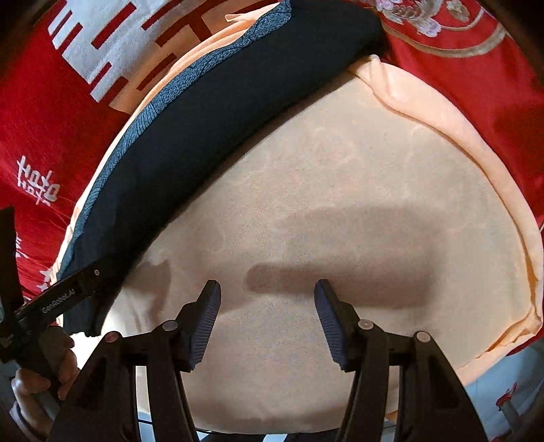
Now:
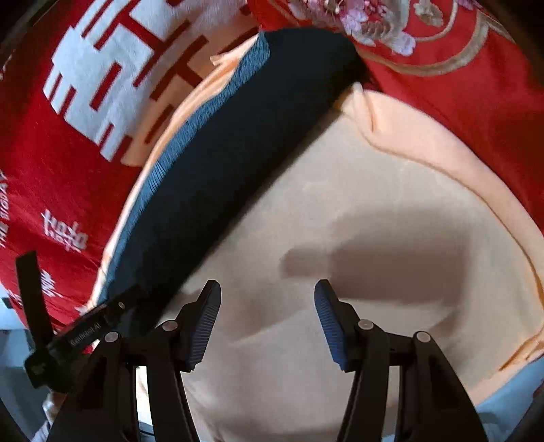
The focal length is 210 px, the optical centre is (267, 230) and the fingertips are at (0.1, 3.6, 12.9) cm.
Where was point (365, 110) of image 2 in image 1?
[381, 77]
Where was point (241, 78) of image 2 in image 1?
[257, 34]
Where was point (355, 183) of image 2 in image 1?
[361, 141]
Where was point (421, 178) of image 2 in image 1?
[429, 144]
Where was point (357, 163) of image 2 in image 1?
[367, 122]
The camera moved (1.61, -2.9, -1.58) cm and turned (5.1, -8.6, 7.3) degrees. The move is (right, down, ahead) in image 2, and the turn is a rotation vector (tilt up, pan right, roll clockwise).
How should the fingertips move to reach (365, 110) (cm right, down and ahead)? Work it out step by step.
Match in image 1: (381, 77)
Lens distortion: too large to triangulate
Estimated depth ~ 12.7 cm
Right of the camera ~ 7.4 cm
Down from the camera ~ -9.1 cm
Offset = (right, down, depth) - fingertips = (7.4, -9.1, 12.7) - (0.1, 3.6, 12.9) = (7.3, -12.7, -0.2) cm
Is that point where the fingertips would close? no
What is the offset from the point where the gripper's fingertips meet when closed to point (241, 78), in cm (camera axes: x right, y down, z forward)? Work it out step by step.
Match in image 1: (257, 34)
Lens distortion: too large to triangulate
Estimated depth ~ 19.2 cm
Right of the camera ~ -3.0 cm
Down from the camera ~ -17.3 cm
Offset = (right, down, depth) - fingertips = (-3.0, -17.3, 19.2) - (0.1, 3.6, 12.9) = (-3.1, -20.9, 6.3) cm
Is that point where the fingertips would close? no
